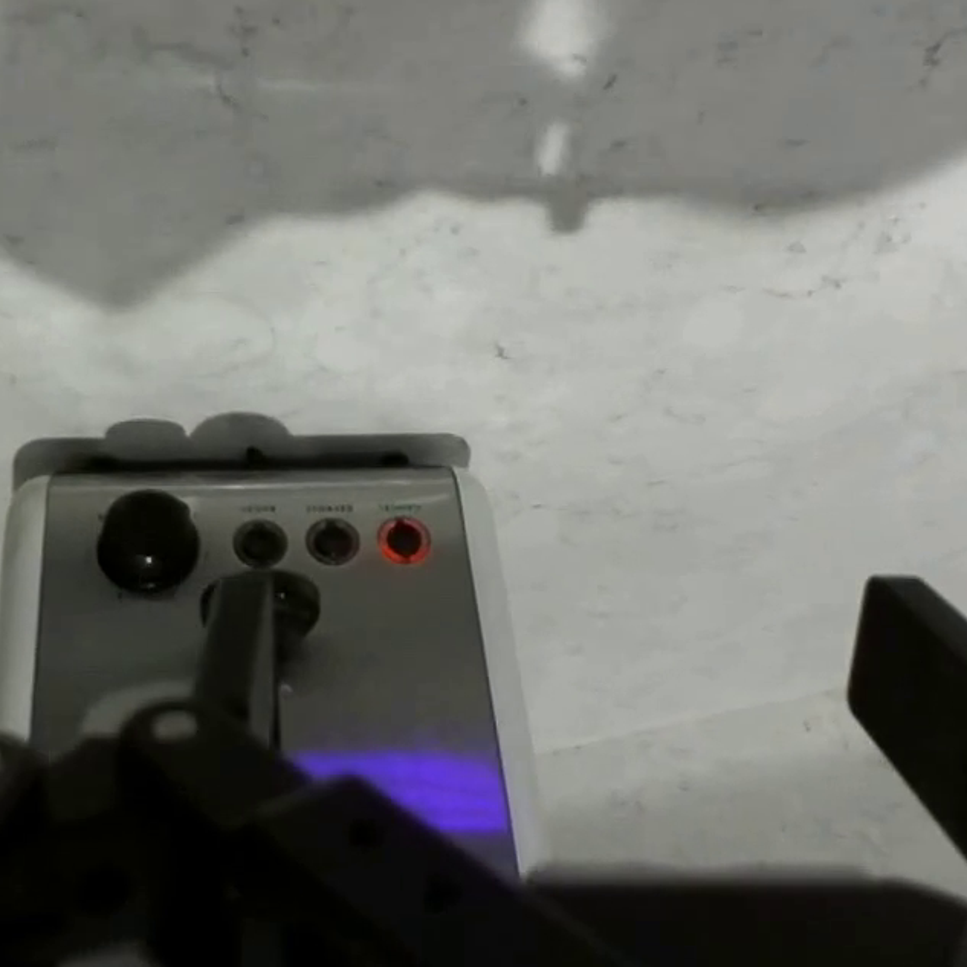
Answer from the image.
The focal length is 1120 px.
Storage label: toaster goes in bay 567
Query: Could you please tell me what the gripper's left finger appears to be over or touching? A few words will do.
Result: the appliance's dark lever
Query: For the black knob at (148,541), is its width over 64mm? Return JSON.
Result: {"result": false}
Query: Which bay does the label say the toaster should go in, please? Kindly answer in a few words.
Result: bay 567
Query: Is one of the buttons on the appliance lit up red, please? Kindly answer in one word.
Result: Yes
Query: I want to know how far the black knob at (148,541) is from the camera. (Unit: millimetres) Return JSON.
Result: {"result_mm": 325}
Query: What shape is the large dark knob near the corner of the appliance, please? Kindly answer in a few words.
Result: round
